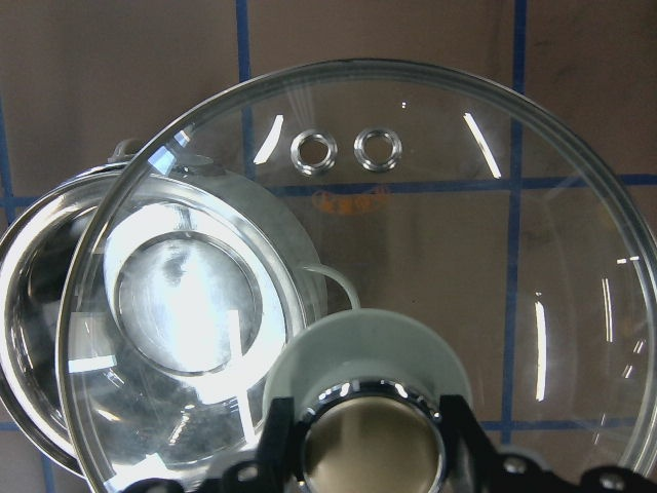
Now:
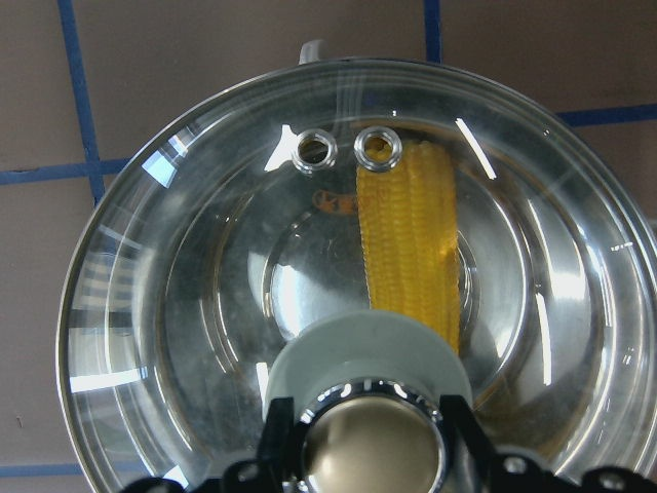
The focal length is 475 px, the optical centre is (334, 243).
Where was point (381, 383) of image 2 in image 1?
moved
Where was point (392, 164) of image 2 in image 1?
moved
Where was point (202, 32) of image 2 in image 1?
[88, 111]
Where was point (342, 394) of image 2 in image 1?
moved
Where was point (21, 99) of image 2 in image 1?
out of view
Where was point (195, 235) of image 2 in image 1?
[42, 255]
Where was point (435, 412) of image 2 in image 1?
moved
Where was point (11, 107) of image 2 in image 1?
out of view
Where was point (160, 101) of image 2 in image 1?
[57, 156]
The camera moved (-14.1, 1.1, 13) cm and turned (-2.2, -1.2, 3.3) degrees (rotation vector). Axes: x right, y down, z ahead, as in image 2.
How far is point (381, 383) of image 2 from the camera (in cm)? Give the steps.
In image 1: it moved, so can't triangulate
Depth by eye ≈ 13.7 cm
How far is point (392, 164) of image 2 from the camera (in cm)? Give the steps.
In image 1: it moved, so can't triangulate
Depth by eye ≈ 22.6 cm
